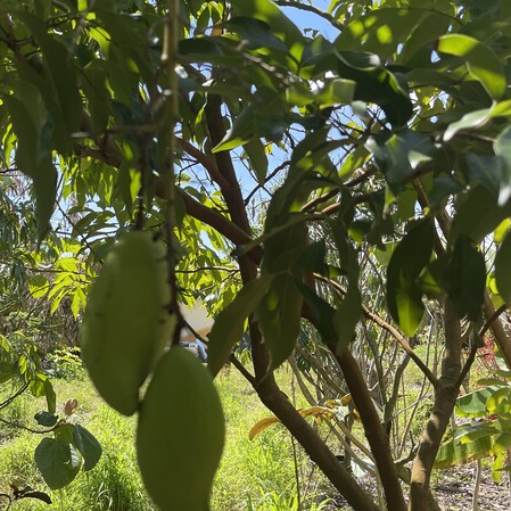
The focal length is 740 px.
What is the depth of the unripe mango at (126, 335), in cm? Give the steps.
Endpoints: (152, 236), (105, 402)
Real size ≈ 10.4 cm
Size in the image = √((152 − 105)² + (402 − 236)²) = 173 px
Depth = focal length × real size ÷ size in the image = 740 × 10.4 ÷ 173 = 44.5 cm
